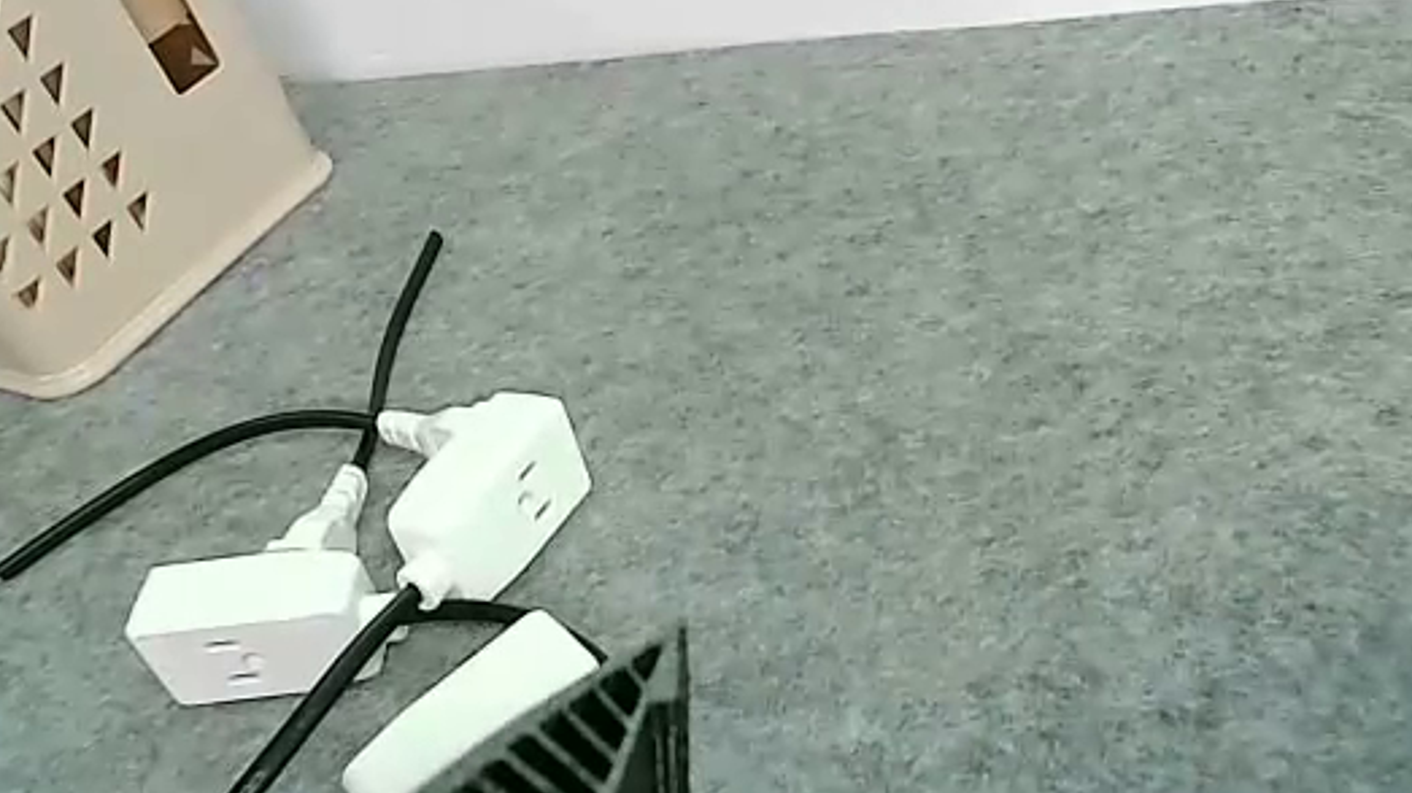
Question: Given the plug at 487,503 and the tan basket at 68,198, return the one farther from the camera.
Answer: the tan basket

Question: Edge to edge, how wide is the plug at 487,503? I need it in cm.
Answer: 3.2 centimeters

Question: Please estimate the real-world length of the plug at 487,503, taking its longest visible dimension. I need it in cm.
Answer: 5.4 centimeters

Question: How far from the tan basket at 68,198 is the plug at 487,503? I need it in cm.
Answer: 21.0 centimeters

